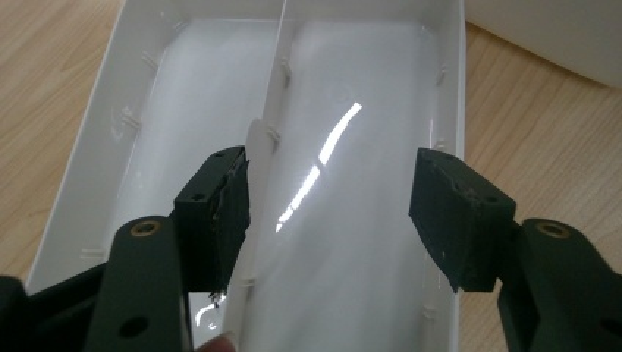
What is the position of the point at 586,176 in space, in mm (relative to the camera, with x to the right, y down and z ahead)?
(124, 1, 141)

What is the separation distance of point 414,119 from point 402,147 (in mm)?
16

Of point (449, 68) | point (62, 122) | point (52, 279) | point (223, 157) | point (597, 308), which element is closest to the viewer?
point (597, 308)

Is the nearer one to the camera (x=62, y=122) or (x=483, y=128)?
(x=483, y=128)

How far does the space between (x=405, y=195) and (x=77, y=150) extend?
0.503ft

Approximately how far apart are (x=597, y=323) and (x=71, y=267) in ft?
0.607

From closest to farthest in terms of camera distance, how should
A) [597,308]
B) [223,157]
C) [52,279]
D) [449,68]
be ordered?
[597,308]
[223,157]
[52,279]
[449,68]

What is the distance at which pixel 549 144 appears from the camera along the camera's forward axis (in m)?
0.147

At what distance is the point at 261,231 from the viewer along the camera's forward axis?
155 millimetres

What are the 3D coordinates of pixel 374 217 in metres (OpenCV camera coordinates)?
(0.031, 0.020, 0.150)

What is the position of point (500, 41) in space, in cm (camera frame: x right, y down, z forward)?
(9.9, -6.9, 16.2)

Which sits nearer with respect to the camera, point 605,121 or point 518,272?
point 518,272

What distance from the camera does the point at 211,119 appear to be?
17.4 cm

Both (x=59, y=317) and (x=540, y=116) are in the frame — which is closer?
(x=59, y=317)

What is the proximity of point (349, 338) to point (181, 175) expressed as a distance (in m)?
0.115

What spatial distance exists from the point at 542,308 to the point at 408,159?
104 millimetres

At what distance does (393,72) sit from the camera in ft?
0.548

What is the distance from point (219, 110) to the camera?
0.175 meters

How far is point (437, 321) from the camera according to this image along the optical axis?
0.424 feet

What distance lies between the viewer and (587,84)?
15.1cm

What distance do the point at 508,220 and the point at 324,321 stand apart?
9.5 centimetres

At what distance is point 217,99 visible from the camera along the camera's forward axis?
17.7 centimetres

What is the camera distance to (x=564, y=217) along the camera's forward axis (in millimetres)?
138
